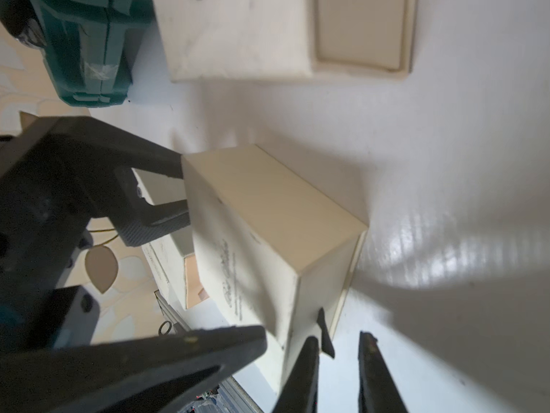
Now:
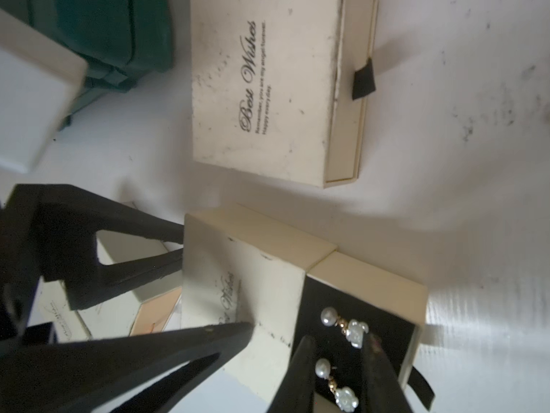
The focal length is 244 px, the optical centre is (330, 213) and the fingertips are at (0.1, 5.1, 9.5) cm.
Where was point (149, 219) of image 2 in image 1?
[168, 155]
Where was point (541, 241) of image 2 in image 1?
out of view
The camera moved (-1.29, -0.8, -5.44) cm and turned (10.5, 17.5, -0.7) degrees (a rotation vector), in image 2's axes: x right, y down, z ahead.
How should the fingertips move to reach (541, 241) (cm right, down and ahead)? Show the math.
Same point in image 1: out of view, so can't triangulate
Depth ≈ 9.8 cm
Right of the camera = (x - centre x) * depth / focal length = (541 - 330) * 9.8 / 244 = 8.5 cm
Down from the camera = (y - centre y) * depth / focal length = (241 - 213) * 9.8 / 244 = 1.1 cm
From the fingertips = (right, down, depth) - fingertips = (8.5, 1.1, 9.8) - (0.1, 5.1, 9.5) = (8.4, -4.0, 0.3) cm
Would closing now pinch that exact spot? no
